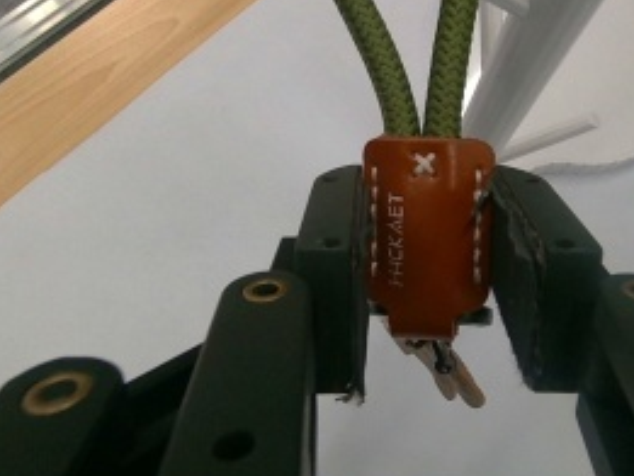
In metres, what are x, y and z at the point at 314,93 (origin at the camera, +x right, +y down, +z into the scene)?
(-0.001, -0.090, 0.328)

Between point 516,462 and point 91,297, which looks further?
point 91,297

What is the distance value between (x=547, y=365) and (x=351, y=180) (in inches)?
1.91

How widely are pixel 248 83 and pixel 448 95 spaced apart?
0.25m

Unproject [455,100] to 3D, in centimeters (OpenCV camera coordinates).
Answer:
(2.7, -2.7, 10.0)

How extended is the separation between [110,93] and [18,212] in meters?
0.09

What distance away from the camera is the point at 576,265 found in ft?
0.24

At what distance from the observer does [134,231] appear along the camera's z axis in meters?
0.31

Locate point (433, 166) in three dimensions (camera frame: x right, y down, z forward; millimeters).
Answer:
(22, -13, 95)

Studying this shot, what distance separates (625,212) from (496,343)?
116 mm

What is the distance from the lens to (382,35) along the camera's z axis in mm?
106

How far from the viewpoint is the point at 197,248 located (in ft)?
1.01

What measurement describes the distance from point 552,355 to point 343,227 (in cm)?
3.9

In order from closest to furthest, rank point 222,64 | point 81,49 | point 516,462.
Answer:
1. point 516,462
2. point 222,64
3. point 81,49

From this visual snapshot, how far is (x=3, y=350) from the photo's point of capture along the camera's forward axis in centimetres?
30.1

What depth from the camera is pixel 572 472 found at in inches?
10.58

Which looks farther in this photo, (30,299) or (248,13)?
(248,13)

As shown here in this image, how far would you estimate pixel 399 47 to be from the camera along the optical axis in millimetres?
333

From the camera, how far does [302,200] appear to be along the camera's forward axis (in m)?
0.31

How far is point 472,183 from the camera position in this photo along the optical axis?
3.77 inches

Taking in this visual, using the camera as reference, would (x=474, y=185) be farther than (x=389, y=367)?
No

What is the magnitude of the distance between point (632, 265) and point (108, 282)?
0.986 feet

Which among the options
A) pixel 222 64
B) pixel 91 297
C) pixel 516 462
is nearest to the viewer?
pixel 516 462
